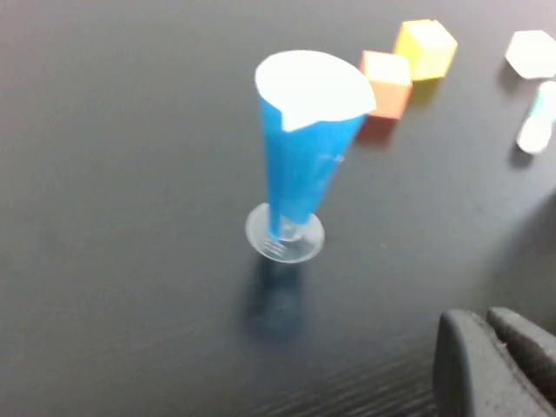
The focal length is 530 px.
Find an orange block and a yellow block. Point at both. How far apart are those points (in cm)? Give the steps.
Orange block: at (387, 71), depth ≈ 43.0 cm
Yellow block: at (429, 47), depth ≈ 46.6 cm
Gap in the image plane ≈ 5.4 cm
Depth gap = 46.6 - 43.0 = 3.6 cm
Total distance = sqrt(gap in the image plane^2 + depth gap^2) = sqrt(5.4^2 + 3.6^2) = 6.5 cm
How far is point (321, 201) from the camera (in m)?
0.381
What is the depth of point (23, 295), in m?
0.306
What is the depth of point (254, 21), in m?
0.526
